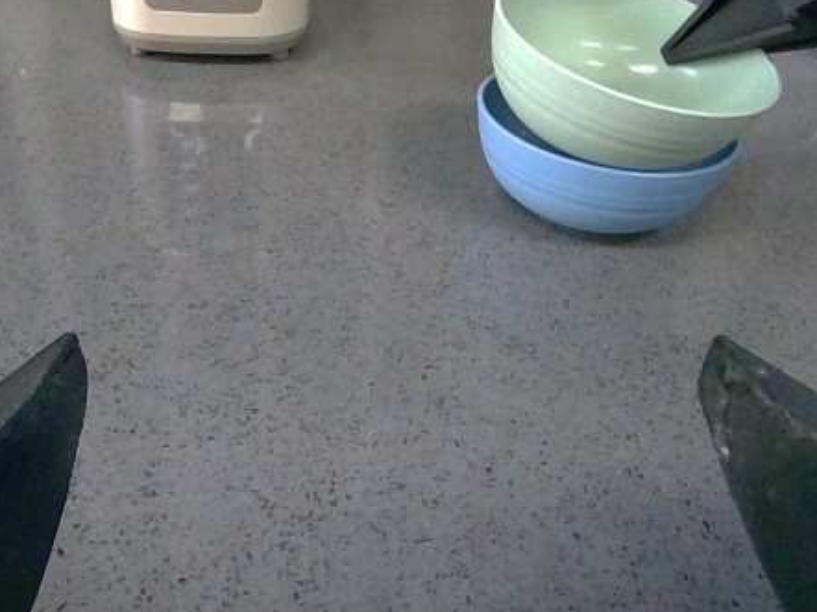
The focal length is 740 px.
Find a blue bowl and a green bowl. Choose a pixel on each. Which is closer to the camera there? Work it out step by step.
Blue bowl: at (579, 195), depth ≈ 34.7 cm
Green bowl: at (579, 37), depth ≈ 42.3 cm
Compare the depths: 34.7 < 42.3
Closer: blue bowl
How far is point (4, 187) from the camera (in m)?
0.408
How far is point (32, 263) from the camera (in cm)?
35.2
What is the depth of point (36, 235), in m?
0.370
